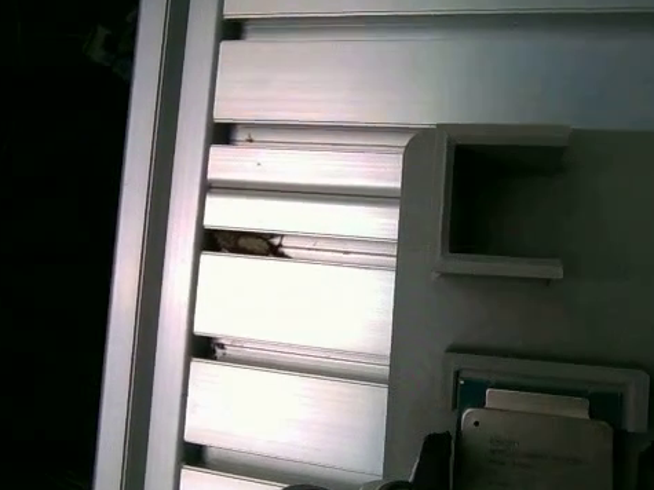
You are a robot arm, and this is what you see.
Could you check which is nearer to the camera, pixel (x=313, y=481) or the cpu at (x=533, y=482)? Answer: cpu at (x=533, y=482)
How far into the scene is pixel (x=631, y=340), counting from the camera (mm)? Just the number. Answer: 140
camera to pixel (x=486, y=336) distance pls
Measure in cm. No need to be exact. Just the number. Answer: 16
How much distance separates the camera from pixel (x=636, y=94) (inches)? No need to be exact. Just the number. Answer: 6
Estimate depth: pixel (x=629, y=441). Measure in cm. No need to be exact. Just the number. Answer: 14
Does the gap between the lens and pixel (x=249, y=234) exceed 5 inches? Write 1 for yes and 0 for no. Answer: 1
